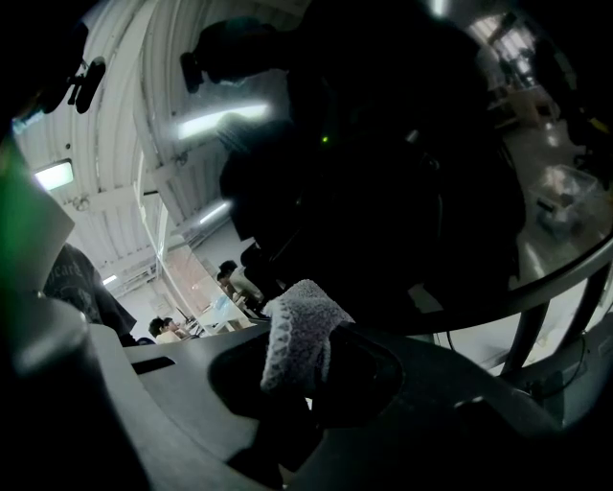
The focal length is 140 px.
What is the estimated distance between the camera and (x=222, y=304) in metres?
0.419

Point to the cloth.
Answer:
(299,330)
